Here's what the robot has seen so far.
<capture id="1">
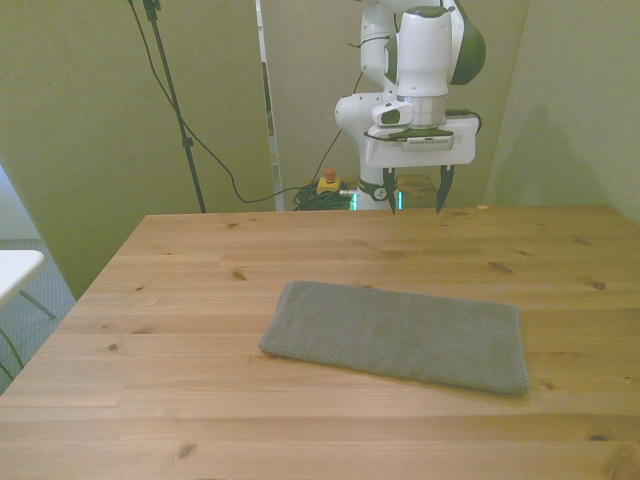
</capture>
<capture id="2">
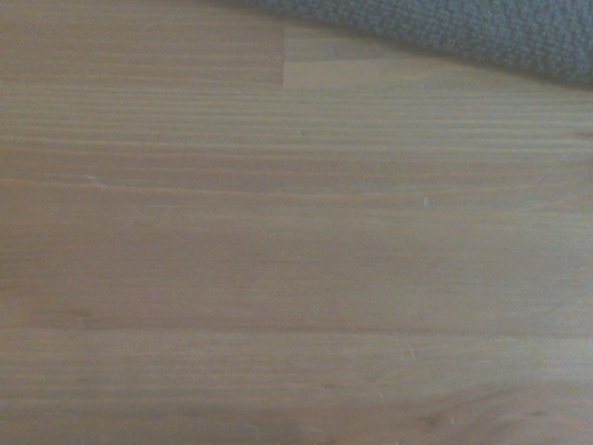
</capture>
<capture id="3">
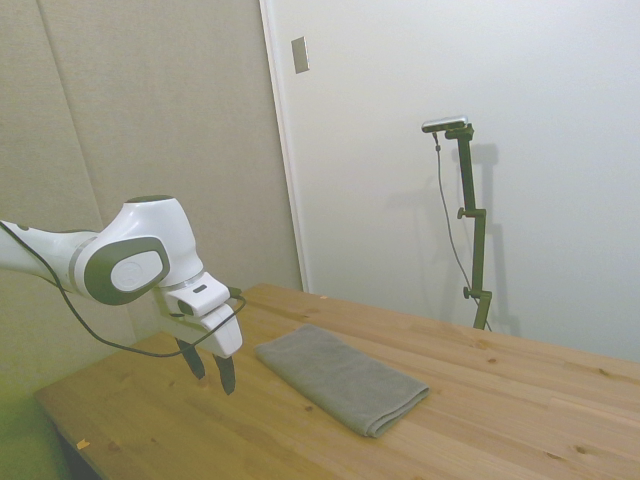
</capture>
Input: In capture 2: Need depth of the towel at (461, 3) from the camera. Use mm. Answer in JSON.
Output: {"answer_mm": 250}
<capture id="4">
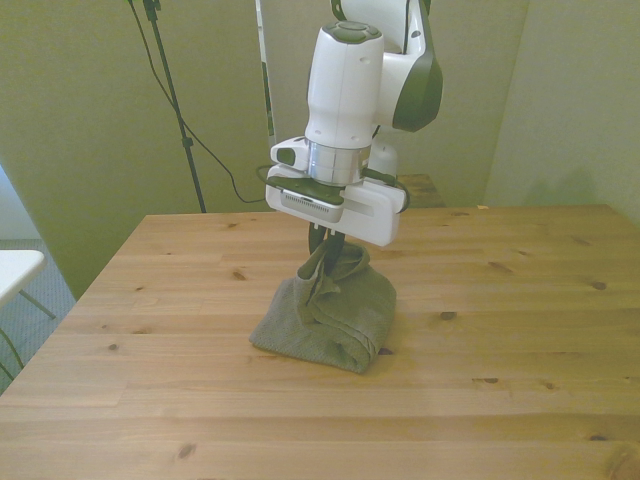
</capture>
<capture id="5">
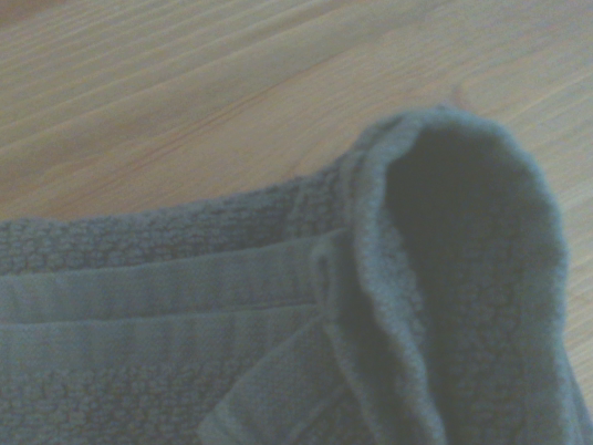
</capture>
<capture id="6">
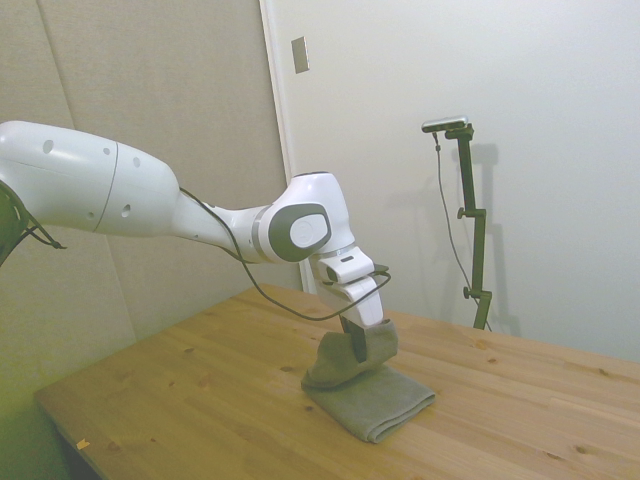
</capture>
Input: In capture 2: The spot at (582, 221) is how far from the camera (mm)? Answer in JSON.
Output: {"answer_mm": 251}
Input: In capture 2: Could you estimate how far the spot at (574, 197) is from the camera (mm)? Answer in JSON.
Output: {"answer_mm": 253}
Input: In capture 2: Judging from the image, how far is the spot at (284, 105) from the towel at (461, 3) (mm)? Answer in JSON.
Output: {"answer_mm": 74}
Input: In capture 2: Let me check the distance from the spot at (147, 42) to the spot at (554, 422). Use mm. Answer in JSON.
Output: {"answer_mm": 205}
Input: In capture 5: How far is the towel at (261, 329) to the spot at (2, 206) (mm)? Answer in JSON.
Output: {"answer_mm": 98}
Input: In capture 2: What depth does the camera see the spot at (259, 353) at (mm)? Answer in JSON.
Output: {"answer_mm": 242}
